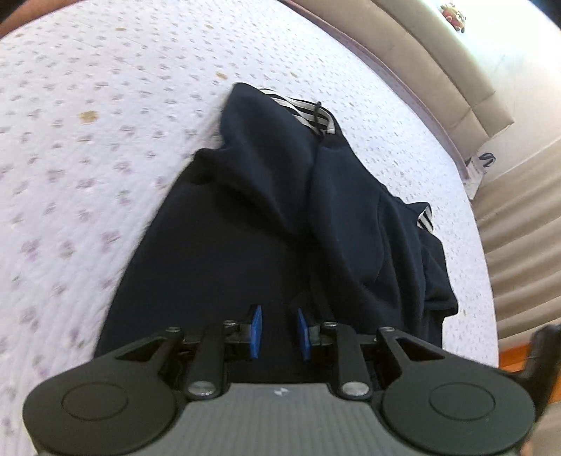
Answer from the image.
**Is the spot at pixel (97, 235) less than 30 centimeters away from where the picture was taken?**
yes

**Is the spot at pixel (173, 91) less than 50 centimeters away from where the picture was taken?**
yes

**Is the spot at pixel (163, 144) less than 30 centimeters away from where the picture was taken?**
yes

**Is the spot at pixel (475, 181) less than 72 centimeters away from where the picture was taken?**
no

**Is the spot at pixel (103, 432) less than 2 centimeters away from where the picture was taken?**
no

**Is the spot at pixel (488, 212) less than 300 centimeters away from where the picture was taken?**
yes

